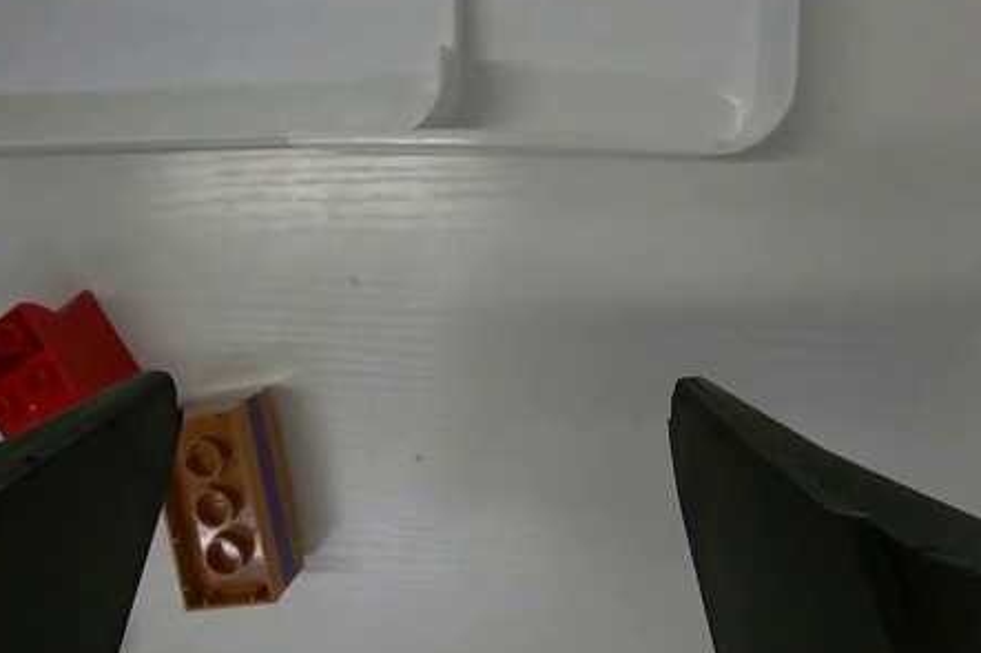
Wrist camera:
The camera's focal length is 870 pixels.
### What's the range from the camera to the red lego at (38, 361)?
26.8 cm

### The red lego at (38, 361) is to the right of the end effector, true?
no

